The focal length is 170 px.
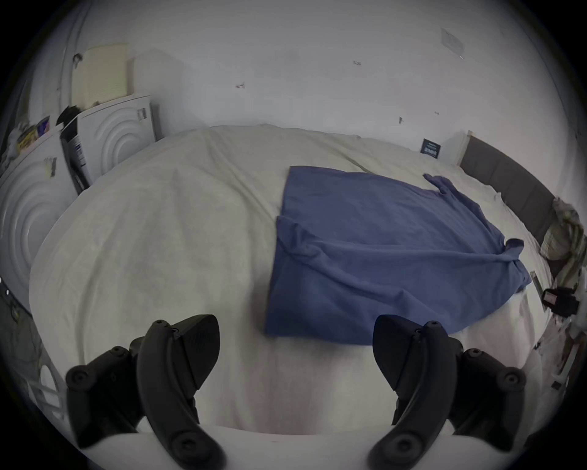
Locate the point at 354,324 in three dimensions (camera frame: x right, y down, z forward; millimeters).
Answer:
(57, 84, 144)

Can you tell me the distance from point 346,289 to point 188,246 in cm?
19.5

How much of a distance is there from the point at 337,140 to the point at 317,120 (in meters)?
0.342

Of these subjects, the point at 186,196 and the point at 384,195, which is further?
the point at 384,195

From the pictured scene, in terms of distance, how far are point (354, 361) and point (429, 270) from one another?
164 millimetres

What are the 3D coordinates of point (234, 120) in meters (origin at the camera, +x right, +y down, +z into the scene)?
(-0.361, -0.700, 0.869)

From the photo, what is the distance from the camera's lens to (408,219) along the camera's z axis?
0.890 feet

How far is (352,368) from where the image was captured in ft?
0.385

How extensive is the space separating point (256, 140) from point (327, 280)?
567 millimetres

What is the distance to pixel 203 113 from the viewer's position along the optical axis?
2.715 ft

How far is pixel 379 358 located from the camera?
2.95 inches

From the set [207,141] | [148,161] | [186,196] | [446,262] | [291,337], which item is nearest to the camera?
[291,337]

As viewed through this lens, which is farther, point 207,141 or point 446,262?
point 207,141

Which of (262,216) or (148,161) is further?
(148,161)

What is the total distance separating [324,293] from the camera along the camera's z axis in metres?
0.167

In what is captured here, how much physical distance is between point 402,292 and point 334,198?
191mm

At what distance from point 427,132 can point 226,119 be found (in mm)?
1313

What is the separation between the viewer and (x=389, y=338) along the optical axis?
7.3cm

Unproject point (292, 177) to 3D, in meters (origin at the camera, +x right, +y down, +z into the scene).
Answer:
(-0.002, -0.117, 0.337)

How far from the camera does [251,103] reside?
806 mm

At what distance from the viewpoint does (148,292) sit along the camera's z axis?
144 millimetres

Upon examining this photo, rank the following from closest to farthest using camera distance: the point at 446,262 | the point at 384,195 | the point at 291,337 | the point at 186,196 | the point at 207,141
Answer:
1. the point at 291,337
2. the point at 446,262
3. the point at 186,196
4. the point at 384,195
5. the point at 207,141

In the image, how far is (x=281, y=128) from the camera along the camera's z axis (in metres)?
0.757
